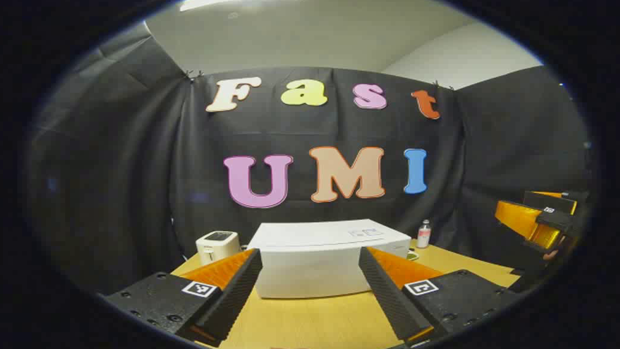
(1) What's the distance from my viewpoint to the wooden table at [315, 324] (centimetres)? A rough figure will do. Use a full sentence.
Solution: In this image, the depth of the wooden table at [315, 324] is roughly 24 cm.
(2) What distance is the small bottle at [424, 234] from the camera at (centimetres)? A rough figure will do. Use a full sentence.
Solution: The distance from the camera to the small bottle at [424, 234] is 64 cm.
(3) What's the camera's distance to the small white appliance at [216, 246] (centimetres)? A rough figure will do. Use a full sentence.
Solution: The distance between the lens and the small white appliance at [216, 246] is 48 cm.
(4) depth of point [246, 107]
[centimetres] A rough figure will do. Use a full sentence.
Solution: The camera sees point [246, 107] at a depth of 78 cm.
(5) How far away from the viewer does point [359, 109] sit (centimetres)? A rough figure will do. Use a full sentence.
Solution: The depth of point [359, 109] is 81 cm.
